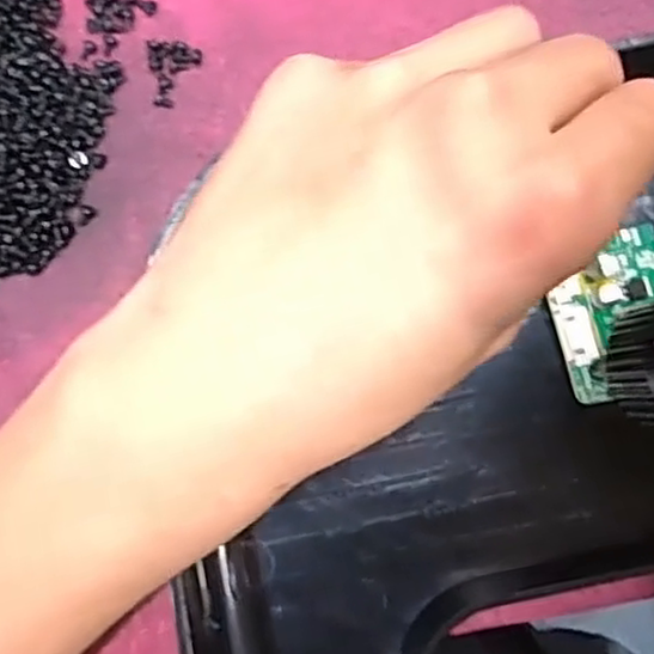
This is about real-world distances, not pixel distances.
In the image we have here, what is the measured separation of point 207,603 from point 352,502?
4.9cm

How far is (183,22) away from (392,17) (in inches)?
2.75

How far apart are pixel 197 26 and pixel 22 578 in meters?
0.176

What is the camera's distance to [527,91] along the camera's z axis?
158mm

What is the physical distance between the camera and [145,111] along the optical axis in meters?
0.257

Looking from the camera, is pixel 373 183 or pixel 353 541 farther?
pixel 353 541

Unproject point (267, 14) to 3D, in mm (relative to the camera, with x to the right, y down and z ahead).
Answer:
(-20, -105, 265)

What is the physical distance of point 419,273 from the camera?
0.500 feet

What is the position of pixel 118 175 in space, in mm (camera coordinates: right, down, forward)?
(-66, -49, 255)

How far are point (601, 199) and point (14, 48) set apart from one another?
18.9 centimetres

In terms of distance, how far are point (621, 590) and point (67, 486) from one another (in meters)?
0.164

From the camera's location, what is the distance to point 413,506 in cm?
24.8

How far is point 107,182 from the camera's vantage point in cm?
25.4

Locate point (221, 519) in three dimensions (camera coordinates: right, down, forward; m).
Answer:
(-0.021, 0.037, 0.169)

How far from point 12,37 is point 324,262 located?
157 millimetres

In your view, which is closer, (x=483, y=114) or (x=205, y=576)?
(x=483, y=114)

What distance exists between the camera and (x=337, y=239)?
156 mm

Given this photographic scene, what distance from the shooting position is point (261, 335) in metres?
0.160

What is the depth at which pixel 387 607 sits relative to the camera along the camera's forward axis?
24.6cm

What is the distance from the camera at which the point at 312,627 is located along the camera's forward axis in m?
0.243
